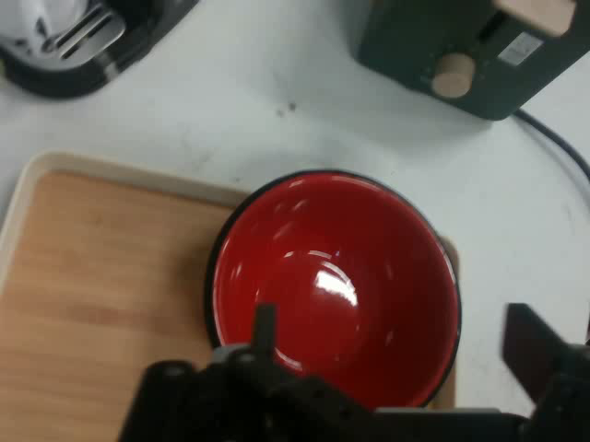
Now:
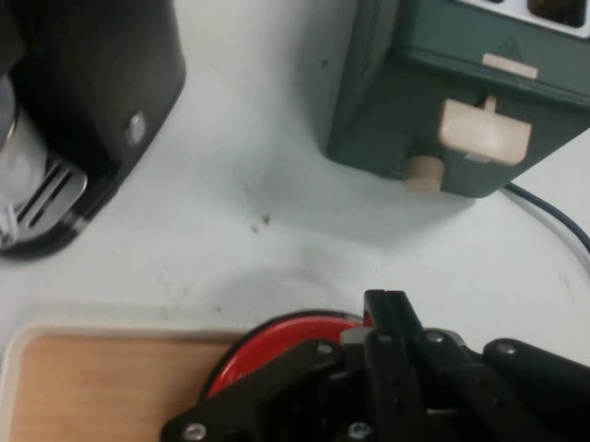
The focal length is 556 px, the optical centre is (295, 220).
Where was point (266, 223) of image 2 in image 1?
[292, 109]
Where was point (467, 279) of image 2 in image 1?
[477, 194]
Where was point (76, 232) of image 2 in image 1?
[105, 78]
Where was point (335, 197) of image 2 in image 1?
[360, 98]
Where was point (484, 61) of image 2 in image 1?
out of view
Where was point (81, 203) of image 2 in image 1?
[117, 47]
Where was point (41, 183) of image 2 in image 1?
[79, 21]
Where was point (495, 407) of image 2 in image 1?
on the gripper
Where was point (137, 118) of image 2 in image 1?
out of view
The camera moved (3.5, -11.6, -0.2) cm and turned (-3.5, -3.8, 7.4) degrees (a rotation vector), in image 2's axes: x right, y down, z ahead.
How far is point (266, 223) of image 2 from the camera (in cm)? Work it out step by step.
Same point in image 1: (292, 109)
Lens distortion: small
Corrected for the turn = (292, 109) rotated by (3.5, 3.8, -7.4) degrees = (312, 72)
Parallax in y = 72 - 223 = -151 px
Pixels from centre = 72 - 220 = -148 px
Depth = (focal length × move down - pixels from centre × move ahead) / parallax = (556 × (-11.6) - (-148) × (-0.2)) / (-151) = (-6449.6 - 29.6) / (-151) = -6479.2 / (-151) = 42.9 cm
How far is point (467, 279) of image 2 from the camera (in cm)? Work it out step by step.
Same point in image 1: (477, 194)
Lens distortion: small
Corrected for the turn = (477, 194) rotated by (3.5, 3.8, -7.4) degrees = (513, 132)
Parallax in y = 132 - 279 = -147 px
Pixels from centre = 132 - 220 = -88 px
Depth = (focal length × move down - pixels from centre × move ahead) / parallax = (556 × (-11.6) - (-88) × (-0.2)) / (-147) = (-6449.6 - 17.6) / (-147) = -6467.2 / (-147) = 44.0 cm
